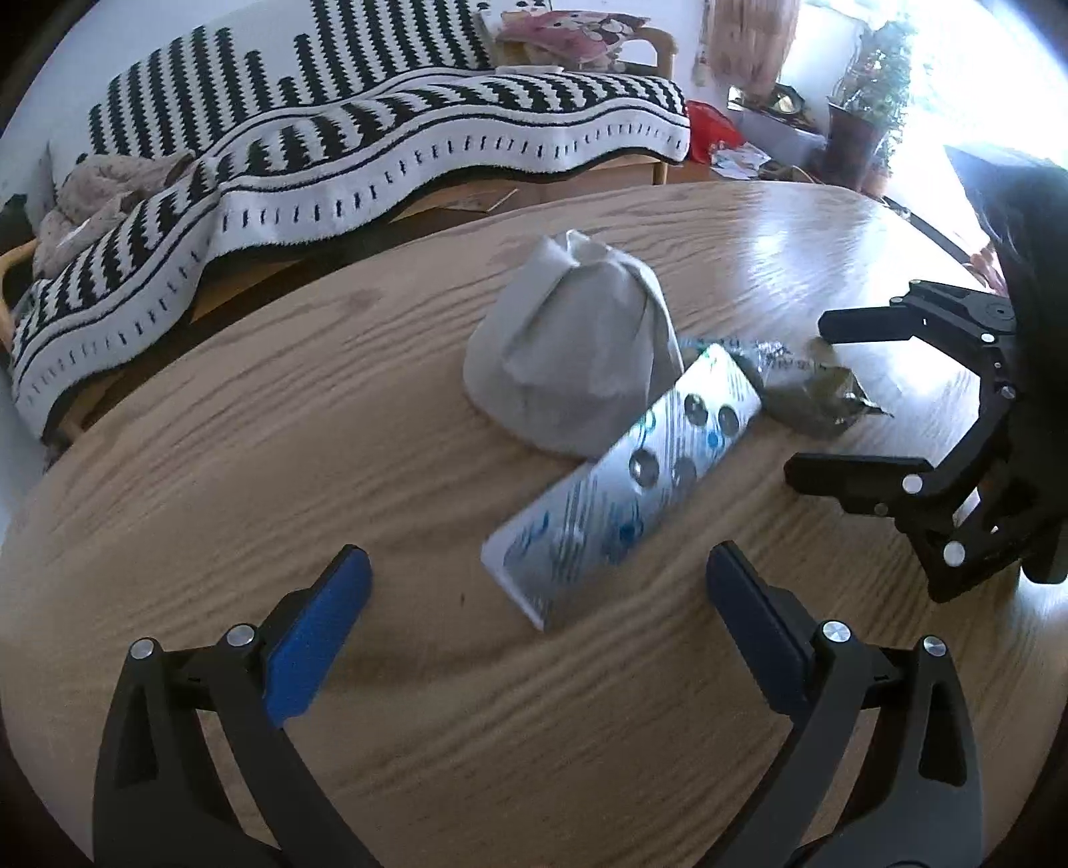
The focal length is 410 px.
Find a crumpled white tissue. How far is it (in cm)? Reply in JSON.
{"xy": [568, 354], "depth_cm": 11.1}
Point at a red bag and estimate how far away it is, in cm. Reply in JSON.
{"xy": [715, 127], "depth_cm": 156.3}
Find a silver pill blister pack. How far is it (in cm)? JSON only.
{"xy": [621, 481], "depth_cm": 10.2}
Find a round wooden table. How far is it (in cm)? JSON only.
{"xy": [334, 468], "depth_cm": 13.6}
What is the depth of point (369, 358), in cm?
16.8
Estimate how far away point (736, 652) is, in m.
0.099
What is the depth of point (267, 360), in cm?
17.0
